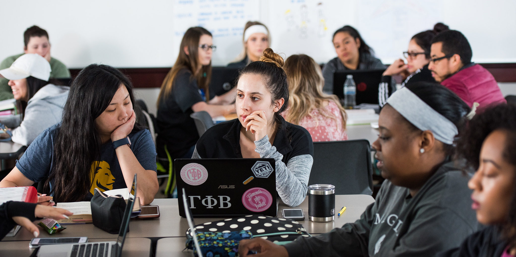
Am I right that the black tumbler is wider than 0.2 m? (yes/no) no
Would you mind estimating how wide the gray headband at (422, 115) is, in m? The real-world width of the gray headband at (422, 115) is close to 0.06 m.
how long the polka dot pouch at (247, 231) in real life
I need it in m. Along its longest axis, the polka dot pouch at (247, 231) measures 0.34 m.
